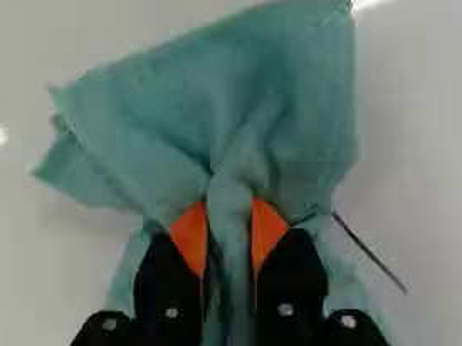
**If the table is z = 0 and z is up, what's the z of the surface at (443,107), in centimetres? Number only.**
0.0

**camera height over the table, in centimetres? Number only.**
22.1

